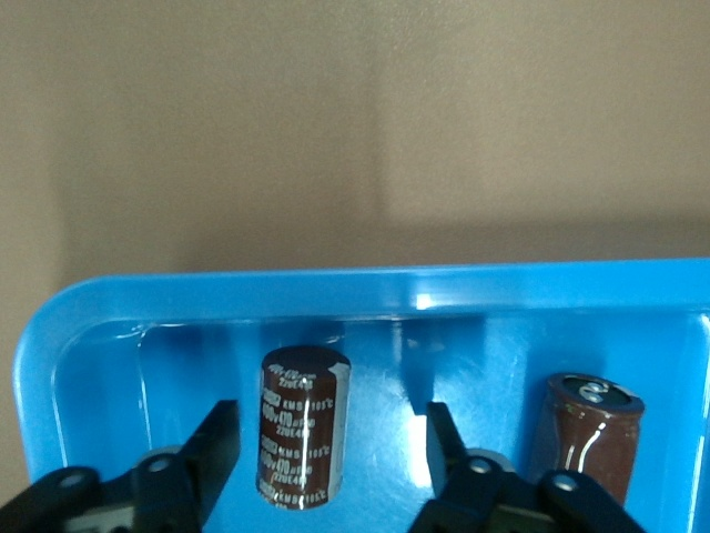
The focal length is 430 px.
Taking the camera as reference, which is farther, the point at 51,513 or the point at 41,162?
the point at 41,162

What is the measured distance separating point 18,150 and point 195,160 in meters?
0.06

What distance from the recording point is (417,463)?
0.546ft

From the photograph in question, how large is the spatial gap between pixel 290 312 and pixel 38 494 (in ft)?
0.23

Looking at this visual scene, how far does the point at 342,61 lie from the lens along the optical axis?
141 millimetres

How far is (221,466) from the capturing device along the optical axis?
137mm

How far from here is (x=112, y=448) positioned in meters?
0.15

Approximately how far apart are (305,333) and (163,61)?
10.4 centimetres

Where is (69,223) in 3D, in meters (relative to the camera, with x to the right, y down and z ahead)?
(-0.102, -0.017, 0.151)

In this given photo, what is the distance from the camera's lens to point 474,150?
0.481 ft

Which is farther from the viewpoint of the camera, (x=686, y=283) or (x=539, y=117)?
(x=539, y=117)

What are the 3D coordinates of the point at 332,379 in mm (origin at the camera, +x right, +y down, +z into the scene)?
(-8, 33, 132)

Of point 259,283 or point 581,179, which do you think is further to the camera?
point 581,179

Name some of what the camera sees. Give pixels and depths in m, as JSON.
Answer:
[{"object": "brown capacitor", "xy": [302, 428], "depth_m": 0.131}]

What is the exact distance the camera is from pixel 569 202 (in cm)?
15.0

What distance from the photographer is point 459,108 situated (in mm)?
144

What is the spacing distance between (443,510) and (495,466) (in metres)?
0.03

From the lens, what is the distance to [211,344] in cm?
15.7
